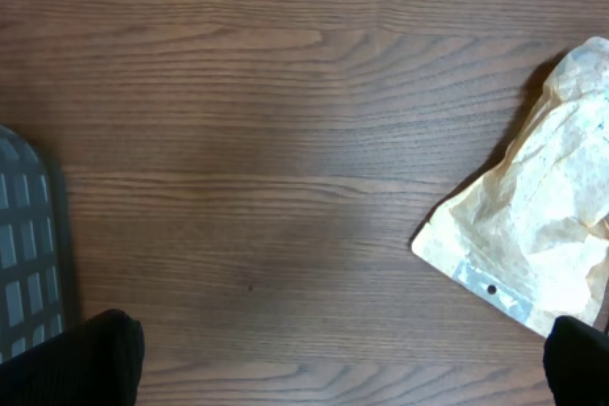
Project the fingertip-to-beige pouch at 517,239 vector onto the approach axis: how long is it?
Answer: 0.208 m
How far should the hand move laterally to line up with the beige pouch at 517,239?
Answer: 0.138 m to the right
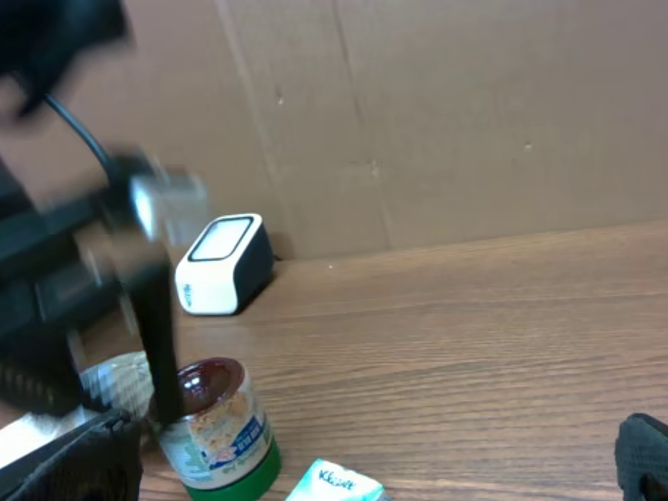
Project the fingertip-to-teal Kleenex pack at 337,498 vector onto the approach axis: how long is it?
Answer: 0.123 m
How far should the hand move laterally to line up with the teal Kleenex pack at 337,498?
Answer: 0.031 m to the left
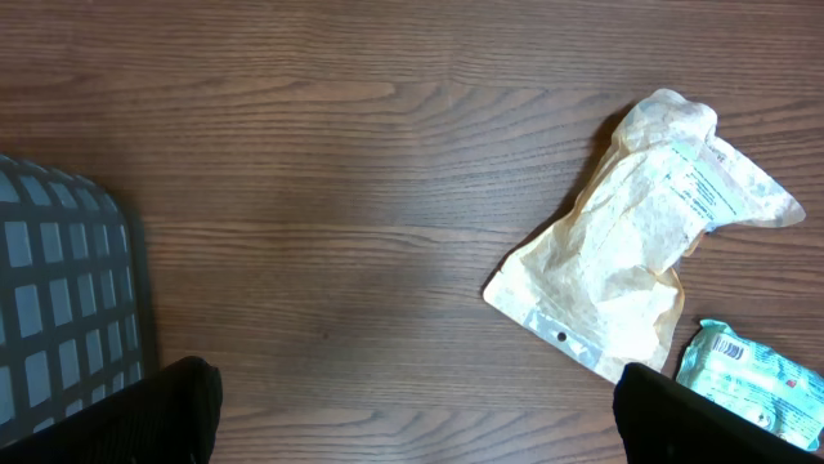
Project the fingertip-to-beige pouch at 585,285 vector onto the approach axis: how long is it?
Answer: 0.209 m
How far should the hand move laterally to line up with the beige pouch at 585,285?
Answer: 0.136 m to the right
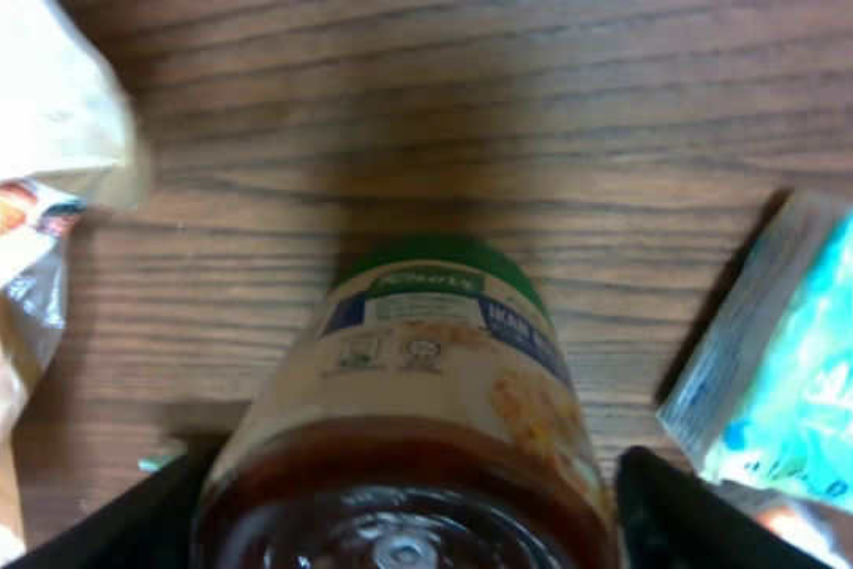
Project the fingertip-to-teal packet at 807,397 vector onto the approach axis: how long is it?
Answer: 0.028 m
How far should the hand move laterally to line up with the bottle at 406,459?
Answer: 0.003 m to the left
